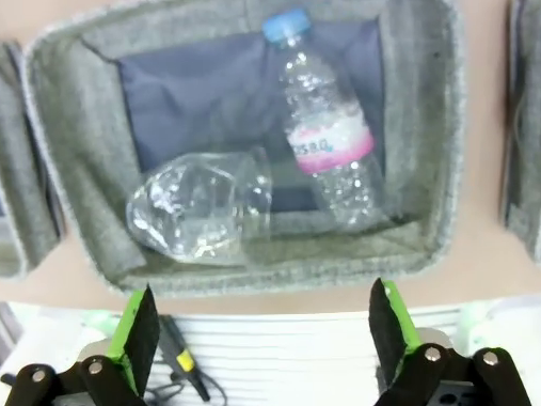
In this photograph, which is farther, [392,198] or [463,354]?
[463,354]

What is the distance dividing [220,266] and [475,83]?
0.265 m

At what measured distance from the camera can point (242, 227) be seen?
313 millimetres

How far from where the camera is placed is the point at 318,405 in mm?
705

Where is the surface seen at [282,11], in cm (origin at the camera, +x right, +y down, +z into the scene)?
(1.1, -14.2, 26.7)

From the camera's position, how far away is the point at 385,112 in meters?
0.298

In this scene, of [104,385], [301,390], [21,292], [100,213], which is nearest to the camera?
[104,385]

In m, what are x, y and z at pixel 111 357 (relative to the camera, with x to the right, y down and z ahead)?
(-0.043, 0.043, 0.096)

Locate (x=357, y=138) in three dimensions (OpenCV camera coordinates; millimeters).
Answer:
(62, -45, 268)

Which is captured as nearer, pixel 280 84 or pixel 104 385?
pixel 104 385

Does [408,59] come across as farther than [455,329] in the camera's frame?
No

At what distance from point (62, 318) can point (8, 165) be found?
42.4 centimetres

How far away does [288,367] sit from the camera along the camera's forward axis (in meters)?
0.655

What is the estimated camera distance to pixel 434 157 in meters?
0.280

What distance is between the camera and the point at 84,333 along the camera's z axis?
0.613 meters

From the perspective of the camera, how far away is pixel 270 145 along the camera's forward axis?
0.319m

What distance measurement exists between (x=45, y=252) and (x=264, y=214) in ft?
0.721

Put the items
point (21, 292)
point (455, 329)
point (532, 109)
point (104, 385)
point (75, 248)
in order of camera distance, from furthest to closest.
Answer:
point (455, 329)
point (21, 292)
point (75, 248)
point (532, 109)
point (104, 385)

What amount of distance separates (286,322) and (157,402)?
14.83 inches

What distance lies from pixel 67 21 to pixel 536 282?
0.509m

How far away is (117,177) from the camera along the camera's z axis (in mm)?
323

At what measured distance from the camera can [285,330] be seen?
61.3cm

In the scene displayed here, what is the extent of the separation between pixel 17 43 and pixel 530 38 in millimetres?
439
